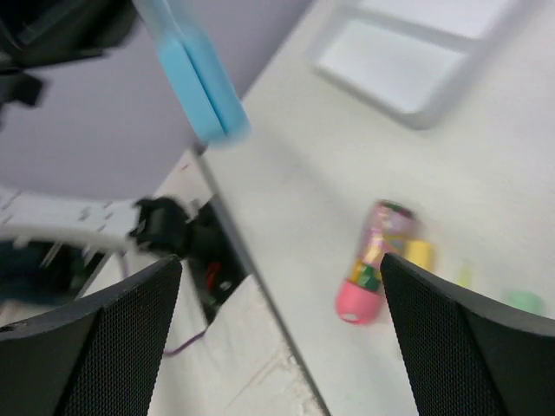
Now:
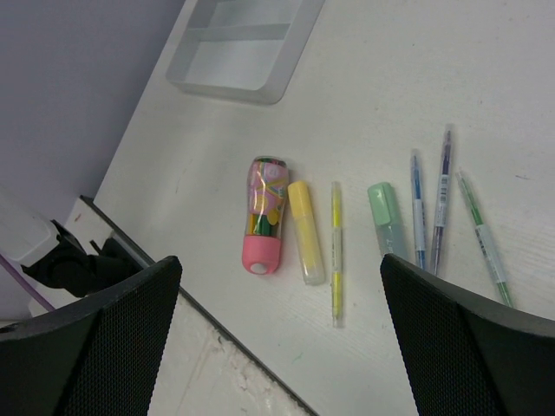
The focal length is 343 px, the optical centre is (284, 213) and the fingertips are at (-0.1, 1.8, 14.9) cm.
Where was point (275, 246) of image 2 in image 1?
[373, 302]
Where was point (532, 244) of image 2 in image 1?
out of view
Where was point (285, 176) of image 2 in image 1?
[410, 230]
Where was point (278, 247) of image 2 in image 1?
[376, 304]
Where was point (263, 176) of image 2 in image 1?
[383, 225]
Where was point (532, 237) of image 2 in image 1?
out of view
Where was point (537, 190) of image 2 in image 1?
out of view
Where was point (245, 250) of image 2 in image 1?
[341, 294]
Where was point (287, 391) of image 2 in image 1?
out of view
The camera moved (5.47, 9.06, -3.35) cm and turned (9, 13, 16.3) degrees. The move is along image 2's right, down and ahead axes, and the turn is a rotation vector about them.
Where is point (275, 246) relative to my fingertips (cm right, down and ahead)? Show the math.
Match in image 1: (373, 302)
Lens distortion: small
With the camera's turn undone = (373, 302) rotated by (-9, -13, -16.3) degrees = (325, 338)
Parallax in y = 338 - 246 = 92 px
Pixels from centre = 338 - 213 = 125 px
Depth = (focal length * move down - pixels from centre * move ahead) / parallax = (343 * 9.06 - 125 * (-3.35)) / 92 = (3107.58 - (-418.75)) / 92 = 3526.33 / 92 = 38.3 cm
Right of the camera = (x - centre x) * depth / focal length = (275 - 284) * 38.3 / 343 = -1.0 cm
Down from the camera = (y - centre y) * depth / focal length = (246 - 213) * 38.3 / 343 = 3.7 cm
Offset = (right, down, depth) - fingertips = (-1.0, 3.7, 38.3) - (-0.1, 1.8, 14.9) = (-0.9, 1.9, 23.4) cm
Between the fingers? no
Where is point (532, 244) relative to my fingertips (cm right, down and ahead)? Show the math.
Match in image 1: out of view, so can't triangulate
Depth ~ 26.1 cm
Right of the camera ~ 19.2 cm
Down from the camera ~ 2.4 cm
Offset = (right, down, depth) - fingertips = (19.2, 2.4, 26.1) - (-0.1, 1.8, 14.9) = (19.3, 0.6, 11.2) cm
Between the fingers? no
